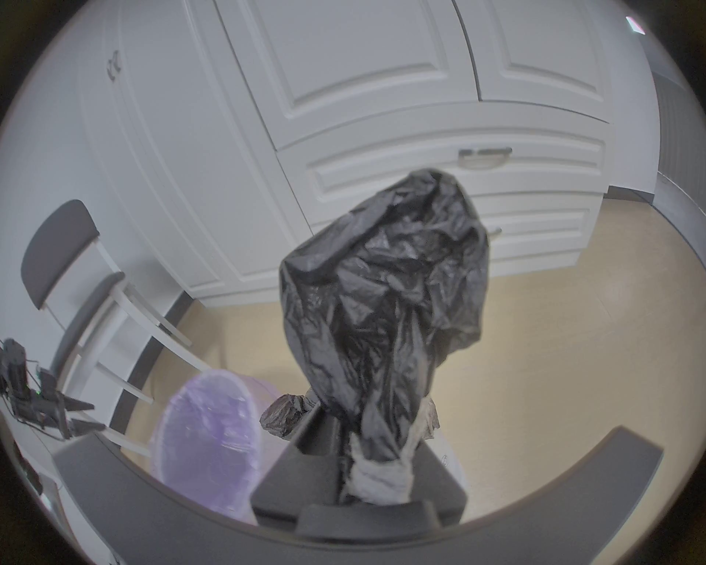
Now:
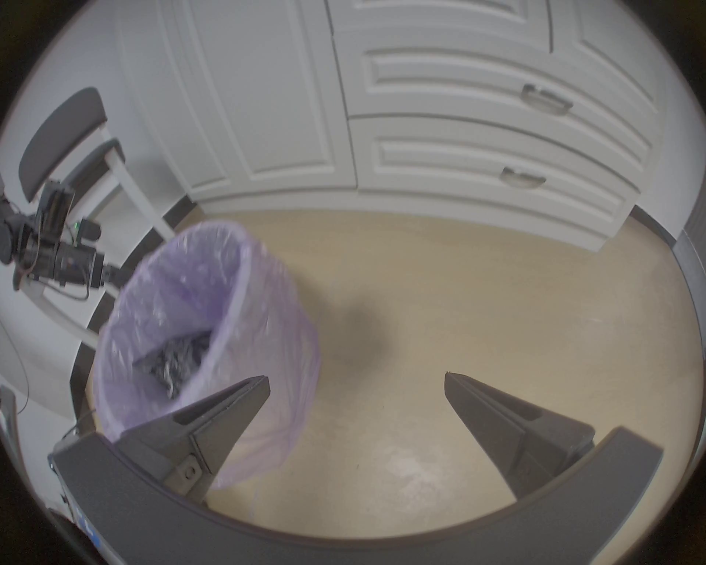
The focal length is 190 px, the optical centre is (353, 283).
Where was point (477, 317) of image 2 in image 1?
[458, 381]
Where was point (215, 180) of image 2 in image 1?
[210, 281]
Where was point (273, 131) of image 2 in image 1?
[250, 243]
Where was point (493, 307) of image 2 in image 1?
[472, 367]
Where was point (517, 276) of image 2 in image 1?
[494, 327]
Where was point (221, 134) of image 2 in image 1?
[206, 246]
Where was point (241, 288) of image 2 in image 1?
[257, 438]
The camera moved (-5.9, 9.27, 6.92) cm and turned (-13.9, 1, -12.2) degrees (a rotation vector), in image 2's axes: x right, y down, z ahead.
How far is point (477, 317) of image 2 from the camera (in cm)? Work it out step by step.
Same point in image 1: (458, 381)
Lens distortion: too large to triangulate
Depth ≈ 31.5 cm
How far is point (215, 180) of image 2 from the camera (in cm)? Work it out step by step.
Same point in image 1: (210, 281)
Lens distortion: too large to triangulate
Depth ≈ 55.5 cm
